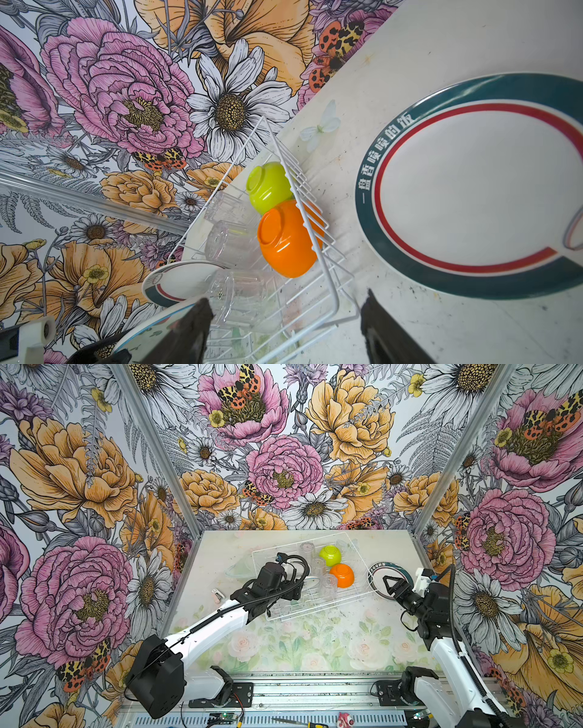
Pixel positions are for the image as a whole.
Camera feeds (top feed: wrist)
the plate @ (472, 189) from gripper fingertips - 0.211 metres.
